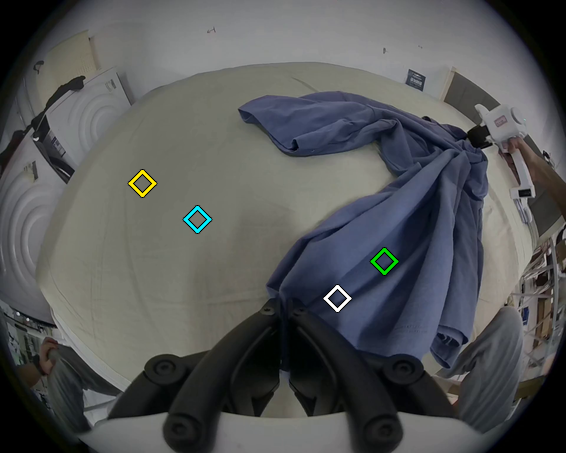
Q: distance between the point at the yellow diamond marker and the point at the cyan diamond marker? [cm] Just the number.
12.9
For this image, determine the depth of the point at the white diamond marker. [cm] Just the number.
12.0
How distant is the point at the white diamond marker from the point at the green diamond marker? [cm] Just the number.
5.6
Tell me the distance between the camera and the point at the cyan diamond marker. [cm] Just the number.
14.6
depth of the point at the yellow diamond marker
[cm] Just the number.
17.4
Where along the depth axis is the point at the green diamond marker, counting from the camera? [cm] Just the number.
13.2
